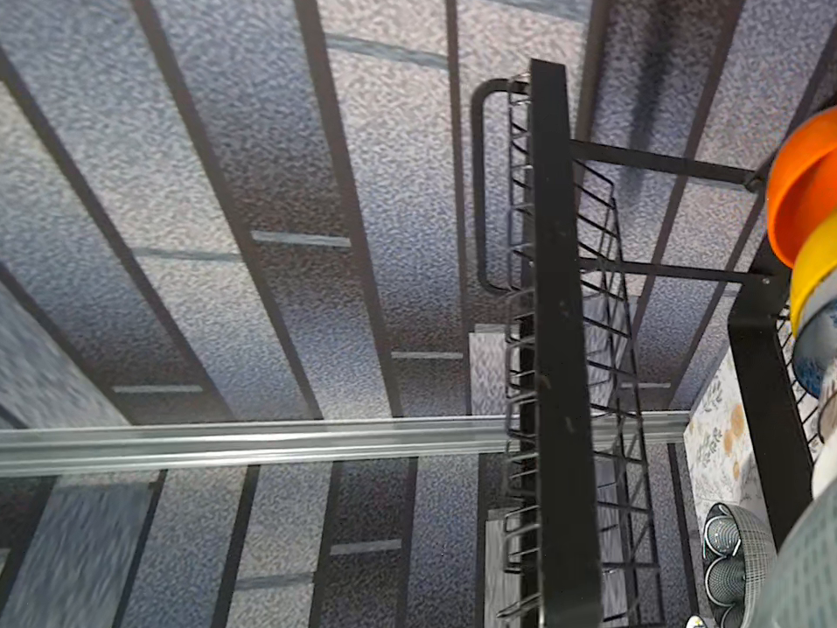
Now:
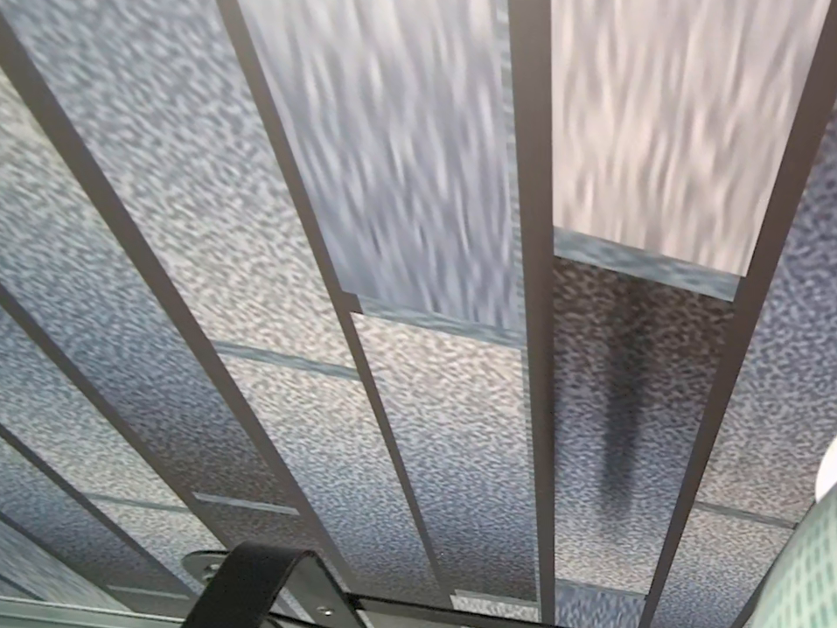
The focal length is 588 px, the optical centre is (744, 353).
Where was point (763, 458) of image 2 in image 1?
[743, 119]
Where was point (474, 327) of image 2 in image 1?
[552, 2]
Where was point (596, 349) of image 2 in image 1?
[639, 18]
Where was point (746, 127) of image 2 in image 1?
out of view
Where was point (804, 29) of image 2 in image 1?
out of view
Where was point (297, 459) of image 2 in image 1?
[367, 172]
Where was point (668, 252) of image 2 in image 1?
out of view
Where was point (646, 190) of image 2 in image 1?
out of view
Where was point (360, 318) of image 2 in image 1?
out of view
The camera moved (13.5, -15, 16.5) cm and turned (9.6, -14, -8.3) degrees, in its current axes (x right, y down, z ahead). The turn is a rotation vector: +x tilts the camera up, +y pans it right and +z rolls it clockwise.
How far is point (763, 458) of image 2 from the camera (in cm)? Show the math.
Same point in image 1: (743, 119)
Lens distortion: small, but non-square pixels can throw off triangulation
Estimated depth ≈ 35.0 cm
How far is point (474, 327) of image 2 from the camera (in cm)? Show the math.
Same point in image 1: (552, 2)
Lens distortion: small, but non-square pixels can throw off triangulation
Estimated depth ≈ 28.8 cm
